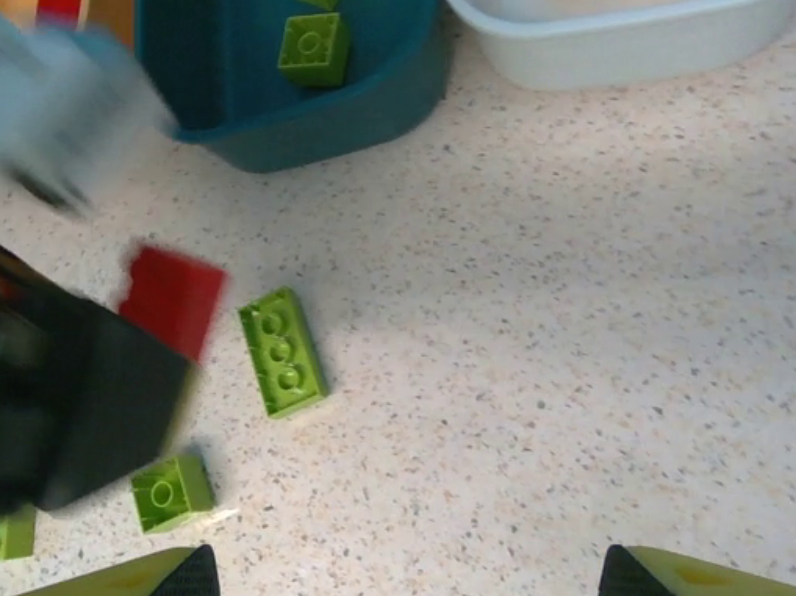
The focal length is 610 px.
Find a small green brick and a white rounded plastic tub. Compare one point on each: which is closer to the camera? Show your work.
Small green brick: at (283, 355), depth ~ 32.1 cm
White rounded plastic tub: at (551, 38), depth ~ 24.9 cm
Comparison: 24.9 < 32.1
Closer: white rounded plastic tub
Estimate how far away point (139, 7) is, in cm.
32.2
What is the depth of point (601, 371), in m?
0.278
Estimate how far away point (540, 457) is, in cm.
27.9
